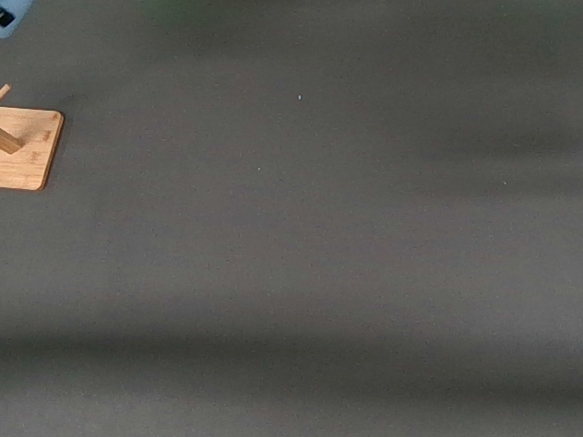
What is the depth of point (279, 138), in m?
1.127
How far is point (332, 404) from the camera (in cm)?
96.2
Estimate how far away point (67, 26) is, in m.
1.230
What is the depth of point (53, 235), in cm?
107.3
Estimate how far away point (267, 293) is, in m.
1.028
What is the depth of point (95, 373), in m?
0.989
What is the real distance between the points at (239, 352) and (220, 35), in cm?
60.9
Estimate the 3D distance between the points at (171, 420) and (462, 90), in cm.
76.4
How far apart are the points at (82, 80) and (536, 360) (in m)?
0.975
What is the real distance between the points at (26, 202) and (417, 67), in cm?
77.1
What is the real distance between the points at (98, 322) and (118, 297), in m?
0.050
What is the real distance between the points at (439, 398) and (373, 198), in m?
0.345
